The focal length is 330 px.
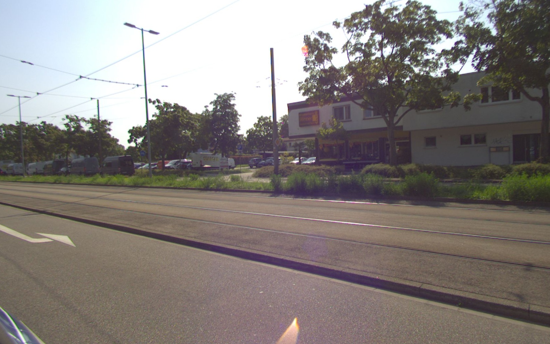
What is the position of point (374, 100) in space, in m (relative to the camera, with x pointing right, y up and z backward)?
(6.47, 4.52, -21.28)

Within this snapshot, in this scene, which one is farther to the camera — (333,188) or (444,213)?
(333,188)

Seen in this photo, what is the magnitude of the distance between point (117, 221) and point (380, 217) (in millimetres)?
6815

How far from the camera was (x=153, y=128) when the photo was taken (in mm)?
40261

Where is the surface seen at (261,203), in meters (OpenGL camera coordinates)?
(-0.47, -1.06, -11.41)

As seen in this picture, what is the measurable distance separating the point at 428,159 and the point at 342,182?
763 inches

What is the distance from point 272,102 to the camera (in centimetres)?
2754

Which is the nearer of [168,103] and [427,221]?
[427,221]

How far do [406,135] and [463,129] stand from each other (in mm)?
4500

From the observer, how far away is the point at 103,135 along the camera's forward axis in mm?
50701

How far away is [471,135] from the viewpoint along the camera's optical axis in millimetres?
25987

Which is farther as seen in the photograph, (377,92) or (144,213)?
(377,92)

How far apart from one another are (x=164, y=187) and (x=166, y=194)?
306 cm

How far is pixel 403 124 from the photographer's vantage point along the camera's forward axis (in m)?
27.2

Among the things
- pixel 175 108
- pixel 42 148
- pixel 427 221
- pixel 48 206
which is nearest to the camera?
pixel 427 221

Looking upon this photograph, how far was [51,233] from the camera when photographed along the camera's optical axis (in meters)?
8.05

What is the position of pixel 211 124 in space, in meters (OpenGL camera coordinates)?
(-7.69, 5.66, -40.21)

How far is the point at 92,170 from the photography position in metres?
46.1

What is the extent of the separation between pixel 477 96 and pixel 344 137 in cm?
1030

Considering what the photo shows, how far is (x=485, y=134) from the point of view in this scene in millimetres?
25415

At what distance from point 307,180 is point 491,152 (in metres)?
19.7

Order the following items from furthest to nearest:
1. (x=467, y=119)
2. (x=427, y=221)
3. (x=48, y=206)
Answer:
1. (x=467, y=119)
2. (x=48, y=206)
3. (x=427, y=221)

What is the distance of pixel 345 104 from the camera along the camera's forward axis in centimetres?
3063
